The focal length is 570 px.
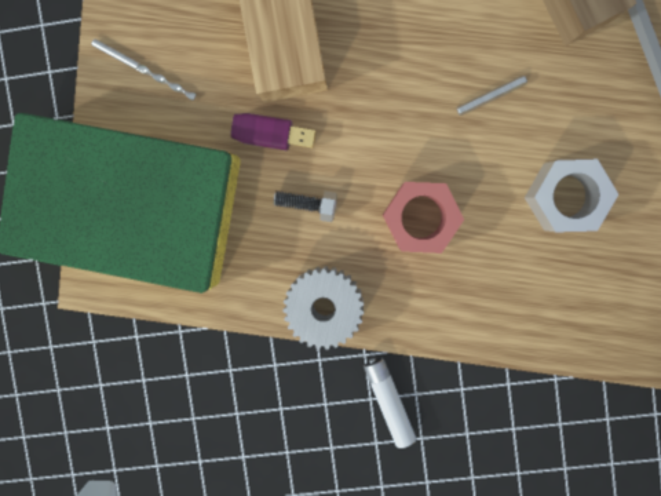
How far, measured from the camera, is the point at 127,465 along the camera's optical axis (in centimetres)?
30.0

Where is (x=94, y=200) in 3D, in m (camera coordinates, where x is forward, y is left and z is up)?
(0.263, 0.109, 0.022)

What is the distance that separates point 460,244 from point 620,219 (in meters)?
0.076

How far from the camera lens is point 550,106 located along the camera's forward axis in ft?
0.897

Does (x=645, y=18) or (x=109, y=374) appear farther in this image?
(x=109, y=374)

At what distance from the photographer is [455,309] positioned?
0.283m

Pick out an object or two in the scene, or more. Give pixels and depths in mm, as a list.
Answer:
- bolt (309, 203): 274 mm
- plug (269, 131): 272 mm
- block (282, 48): 256 mm
- sponge (117, 203): 263 mm
- battery (390, 403): 279 mm
- nut (444, 228): 264 mm

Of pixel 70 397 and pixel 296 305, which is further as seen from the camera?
pixel 70 397

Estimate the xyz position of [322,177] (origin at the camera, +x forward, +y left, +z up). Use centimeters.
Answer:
(28.2, 0.4, 3.5)

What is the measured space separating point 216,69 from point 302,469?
0.675 ft

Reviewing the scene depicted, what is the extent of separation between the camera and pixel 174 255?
10.36 inches

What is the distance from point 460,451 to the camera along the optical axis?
0.951 feet

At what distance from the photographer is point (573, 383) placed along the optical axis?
28.4 cm

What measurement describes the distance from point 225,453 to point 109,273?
0.111 metres

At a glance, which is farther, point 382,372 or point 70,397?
point 70,397

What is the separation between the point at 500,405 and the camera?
287 millimetres

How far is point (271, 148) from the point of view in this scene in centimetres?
27.7

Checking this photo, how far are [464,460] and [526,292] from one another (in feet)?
0.297
